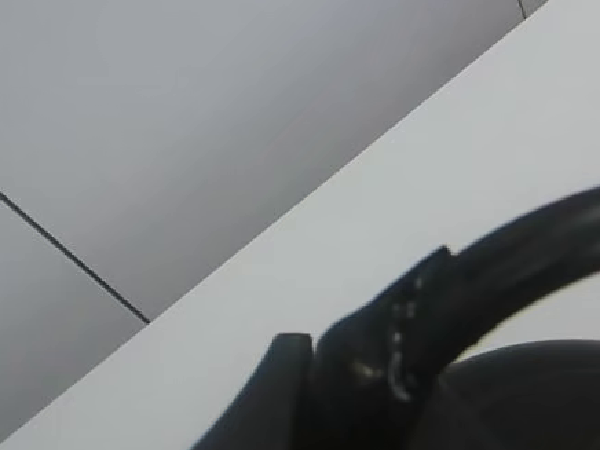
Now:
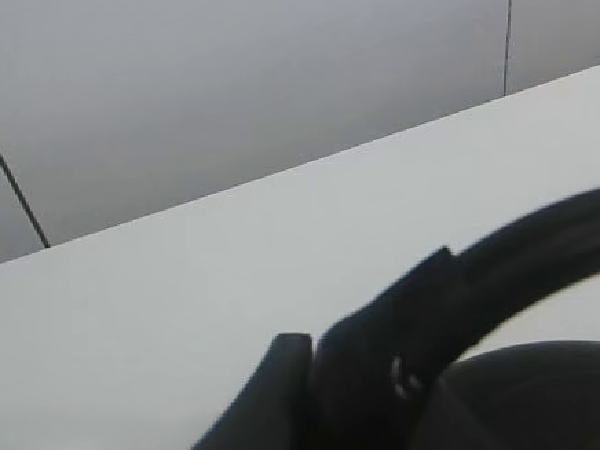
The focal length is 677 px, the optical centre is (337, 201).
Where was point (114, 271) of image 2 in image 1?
[205, 327]
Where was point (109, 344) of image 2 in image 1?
[218, 395]
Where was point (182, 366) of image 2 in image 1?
hidden
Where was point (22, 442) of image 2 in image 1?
out of view
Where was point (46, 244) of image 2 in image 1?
[145, 322]
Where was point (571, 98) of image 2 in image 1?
[583, 0]
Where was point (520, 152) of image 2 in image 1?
[547, 74]
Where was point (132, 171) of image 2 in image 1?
[194, 229]
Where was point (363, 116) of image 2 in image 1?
[389, 98]
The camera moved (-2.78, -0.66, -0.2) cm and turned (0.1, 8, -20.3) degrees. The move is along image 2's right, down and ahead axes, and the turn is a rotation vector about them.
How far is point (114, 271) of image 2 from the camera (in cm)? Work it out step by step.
Match in image 1: (205, 327)
Lens distortion: small
Without the rotation = (205, 327) rotated by (-0.1, -8, 20.3) degrees = (67, 261)
Shift in x = 67 − 114 = -47 px
Pixels from centre = 67 − 337 = -270 px
Depth = (focal length × move right − pixels from centre × move ahead) ÷ shift = (677 × (-2.78) − (-270) × (-0.2)) ÷ (-47) = (-1882.06 − 54) ÷ (-47) = -1936.06 ÷ (-47) = 41.2 cm
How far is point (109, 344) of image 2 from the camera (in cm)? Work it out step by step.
Match in image 1: (218, 395)
Lens distortion: small
Without the rotation = (218, 395) rotated by (-0.1, -8, 20.3) degrees = (55, 332)
Shift in x = 55 − 109 = -54 px
Pixels from centre = 55 − 337 = -282 px
Depth = (focal length × move right − pixels from centre × move ahead) ÷ shift = (677 × (-2.78) − (-282) × (-0.2)) ÷ (-54) = (-1882.06 − 56.4) ÷ (-54) = -1938.46 ÷ (-54) = 35.9 cm
